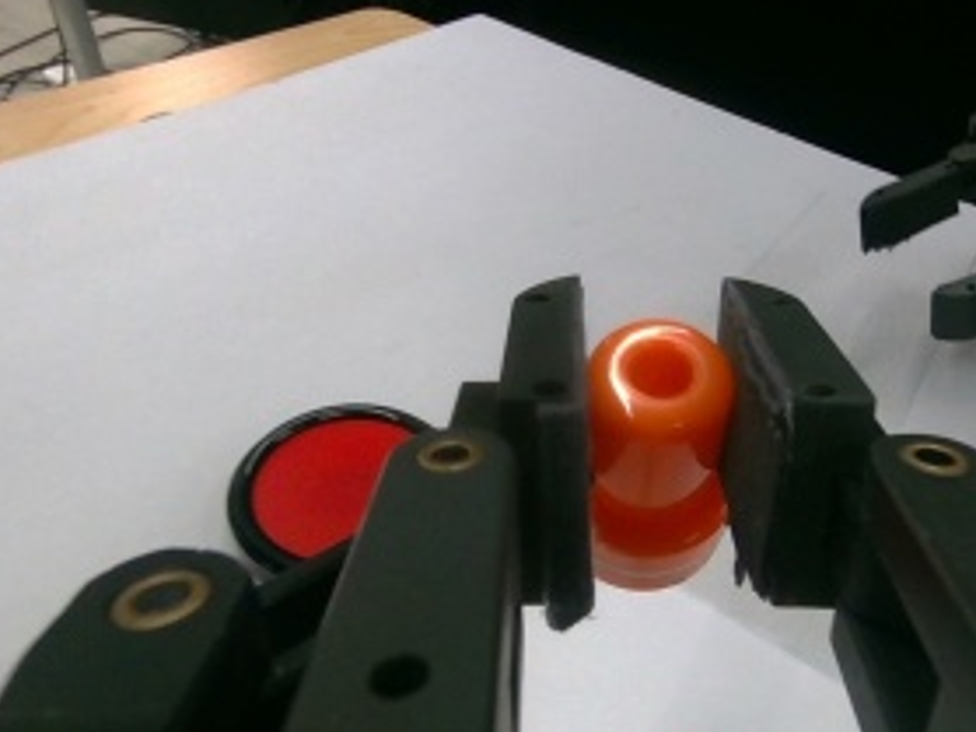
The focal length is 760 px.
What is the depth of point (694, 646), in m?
0.22
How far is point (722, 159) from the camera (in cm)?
45.6
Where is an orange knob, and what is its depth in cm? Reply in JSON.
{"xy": [655, 366], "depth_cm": 10.0}
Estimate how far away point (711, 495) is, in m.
0.10
